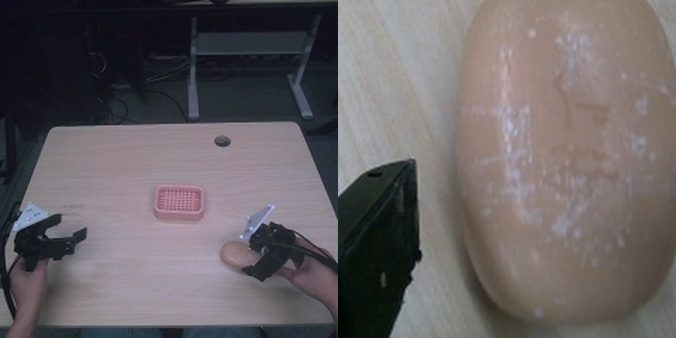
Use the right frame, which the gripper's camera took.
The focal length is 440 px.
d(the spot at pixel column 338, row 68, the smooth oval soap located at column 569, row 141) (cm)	7.3
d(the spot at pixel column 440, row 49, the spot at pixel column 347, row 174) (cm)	4.5
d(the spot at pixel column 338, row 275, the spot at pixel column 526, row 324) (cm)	7.7
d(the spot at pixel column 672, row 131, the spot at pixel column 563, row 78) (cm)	3.1
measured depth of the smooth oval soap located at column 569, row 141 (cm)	10.5
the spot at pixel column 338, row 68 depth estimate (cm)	13.1
